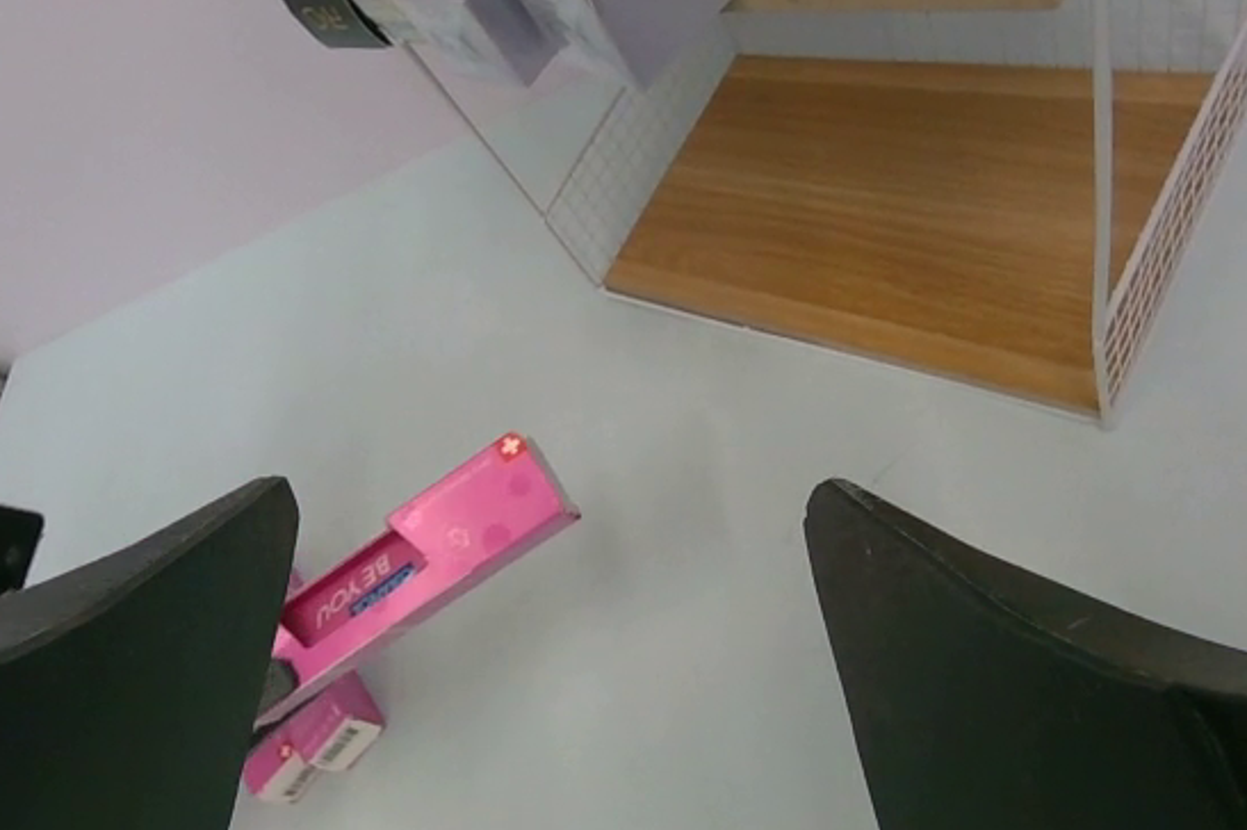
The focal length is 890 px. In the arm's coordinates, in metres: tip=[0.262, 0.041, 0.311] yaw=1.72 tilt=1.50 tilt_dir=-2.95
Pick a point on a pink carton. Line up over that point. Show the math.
Pink carton: at (502, 505)
Where the gripper would land: (916, 792)
Gap right in the picture ≈ -0.102 m
Gap up in the picture ≈ 0.087 m
Picture right, in the arm's axes = (cos(yaw), sin(yaw)) = (cos(1.72), sin(1.72)) = (-0.149, 0.989)
Picture up, in the arm's axes = (-sin(yaw), cos(yaw)) = (-0.989, -0.149)
Move = gap right × picture right + gap up × picture up = -0.102 × (-0.149, 0.989) + 0.087 × (-0.989, -0.149) = (-0.071, -0.114) m
Target = tip + move = (0.262, 0.041) + (-0.071, -0.114) = (0.191, -0.073) m
Distance to move = √((-0.071)² + (-0.114)²) = 0.134 m
Lined up already (within 0.02 m)? 0.134 ≥ 0.02, so no
